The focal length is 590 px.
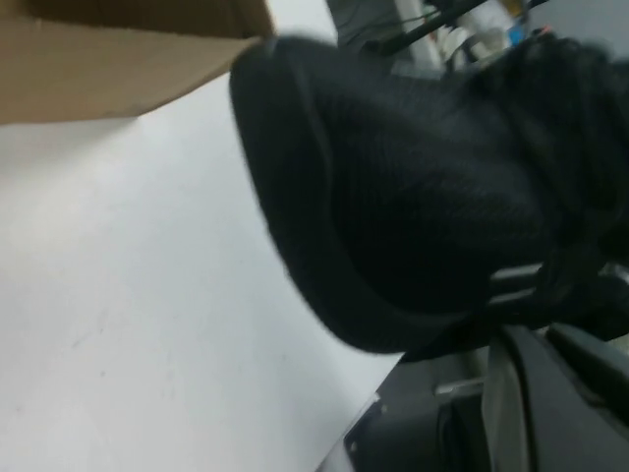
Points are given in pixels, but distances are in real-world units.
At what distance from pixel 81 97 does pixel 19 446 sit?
0.613 ft

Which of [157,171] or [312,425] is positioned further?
[312,425]

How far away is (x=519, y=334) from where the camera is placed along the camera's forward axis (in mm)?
106

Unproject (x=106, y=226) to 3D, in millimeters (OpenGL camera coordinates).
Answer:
(-130, 15, -384)

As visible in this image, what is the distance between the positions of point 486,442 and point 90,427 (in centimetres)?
30.8

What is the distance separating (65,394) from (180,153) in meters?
0.208

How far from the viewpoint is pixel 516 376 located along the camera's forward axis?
0.089 metres

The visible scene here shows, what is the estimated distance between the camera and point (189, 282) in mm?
433

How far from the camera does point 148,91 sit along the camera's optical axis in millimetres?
373

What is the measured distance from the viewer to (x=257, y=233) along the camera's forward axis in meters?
0.522

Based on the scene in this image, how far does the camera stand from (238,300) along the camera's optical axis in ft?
1.553

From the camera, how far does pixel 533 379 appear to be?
88 mm

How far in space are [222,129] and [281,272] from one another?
13.6 cm

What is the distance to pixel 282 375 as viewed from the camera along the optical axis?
49.6cm

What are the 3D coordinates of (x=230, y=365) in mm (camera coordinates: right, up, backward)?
(-60, -86, -445)

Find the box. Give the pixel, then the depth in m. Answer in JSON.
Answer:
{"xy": [128, 53], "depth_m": 0.288}

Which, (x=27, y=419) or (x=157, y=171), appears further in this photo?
(x=157, y=171)

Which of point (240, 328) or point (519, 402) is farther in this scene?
point (240, 328)
